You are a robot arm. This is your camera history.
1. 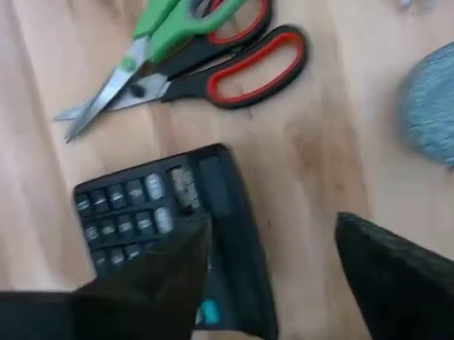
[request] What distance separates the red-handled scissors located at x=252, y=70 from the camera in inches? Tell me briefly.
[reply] Looks like 7.7 in.
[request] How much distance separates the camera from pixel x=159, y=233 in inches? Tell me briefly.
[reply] It's about 8.0 in away.
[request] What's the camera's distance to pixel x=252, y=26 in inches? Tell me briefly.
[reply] Looks like 7.1 in.
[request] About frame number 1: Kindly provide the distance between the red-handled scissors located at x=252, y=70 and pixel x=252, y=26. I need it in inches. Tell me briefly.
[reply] Best guess: 1.0 in.
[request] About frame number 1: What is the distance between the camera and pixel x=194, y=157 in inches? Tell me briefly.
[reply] Maybe 7.3 in.
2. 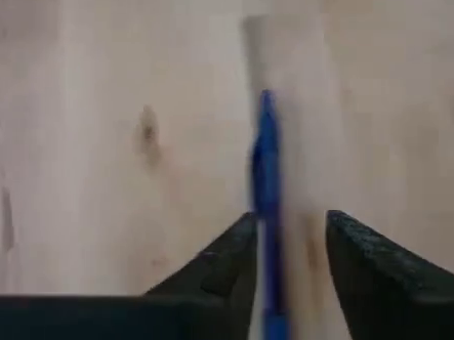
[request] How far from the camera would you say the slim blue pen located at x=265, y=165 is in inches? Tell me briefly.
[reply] That's 6.1 in.
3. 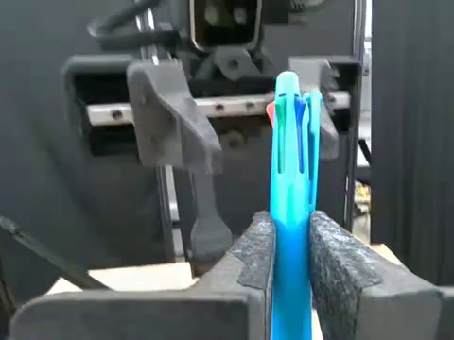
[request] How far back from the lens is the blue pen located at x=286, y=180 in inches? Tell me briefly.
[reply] Close to 3.9 in.
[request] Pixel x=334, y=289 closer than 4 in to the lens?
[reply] Yep
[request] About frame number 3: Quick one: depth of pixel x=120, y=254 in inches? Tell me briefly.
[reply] About 56.2 in.
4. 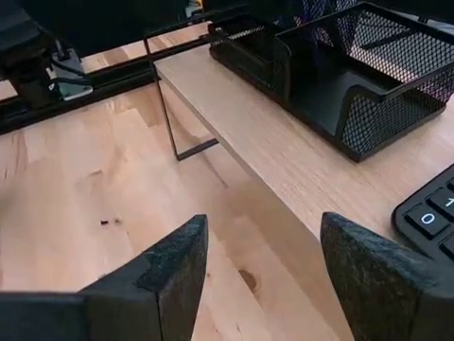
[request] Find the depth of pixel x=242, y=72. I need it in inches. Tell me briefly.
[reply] Somewhere near 11.5 in.
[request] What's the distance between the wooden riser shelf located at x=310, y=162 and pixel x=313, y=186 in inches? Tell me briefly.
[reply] 0.9 in or so.
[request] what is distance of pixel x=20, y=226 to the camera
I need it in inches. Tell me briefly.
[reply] 15.1 in or so.
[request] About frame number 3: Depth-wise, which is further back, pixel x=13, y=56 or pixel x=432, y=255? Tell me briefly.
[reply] I think pixel x=432, y=255.
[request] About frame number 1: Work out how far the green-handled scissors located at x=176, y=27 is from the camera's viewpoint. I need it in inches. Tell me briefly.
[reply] Somewhere near 7.5 in.
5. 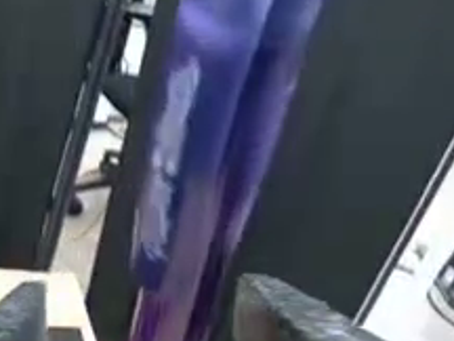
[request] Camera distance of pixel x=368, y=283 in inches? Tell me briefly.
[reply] 71.2 in or so.
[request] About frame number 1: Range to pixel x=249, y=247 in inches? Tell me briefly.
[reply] It's about 7.0 in away.
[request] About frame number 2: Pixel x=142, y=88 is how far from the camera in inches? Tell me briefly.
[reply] I'd estimate 6.7 in.
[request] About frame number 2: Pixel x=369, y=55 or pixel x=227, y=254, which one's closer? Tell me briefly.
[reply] Pixel x=227, y=254, I think.
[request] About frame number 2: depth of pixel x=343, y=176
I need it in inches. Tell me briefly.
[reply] Estimated at 6.1 in.
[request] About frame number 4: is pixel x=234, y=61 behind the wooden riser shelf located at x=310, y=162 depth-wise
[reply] Yep
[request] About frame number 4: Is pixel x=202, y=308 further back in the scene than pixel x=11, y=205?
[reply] Nope
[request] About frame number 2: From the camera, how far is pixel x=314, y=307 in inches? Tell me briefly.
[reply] Somewhere near 5.7 in.
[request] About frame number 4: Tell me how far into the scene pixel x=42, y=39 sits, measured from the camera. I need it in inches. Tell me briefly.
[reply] Looks like 17.7 in.
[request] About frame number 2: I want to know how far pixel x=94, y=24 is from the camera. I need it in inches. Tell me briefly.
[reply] 7.0 in.
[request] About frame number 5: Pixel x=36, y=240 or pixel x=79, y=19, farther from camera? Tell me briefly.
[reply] Pixel x=36, y=240 is the farther one.
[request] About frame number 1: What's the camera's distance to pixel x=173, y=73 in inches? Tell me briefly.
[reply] Close to 7.9 in.
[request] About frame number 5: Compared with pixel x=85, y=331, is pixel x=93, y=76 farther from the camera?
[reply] Yep
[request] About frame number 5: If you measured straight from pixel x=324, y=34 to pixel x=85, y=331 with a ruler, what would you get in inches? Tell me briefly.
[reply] Roughly 37.4 in in a straight line.
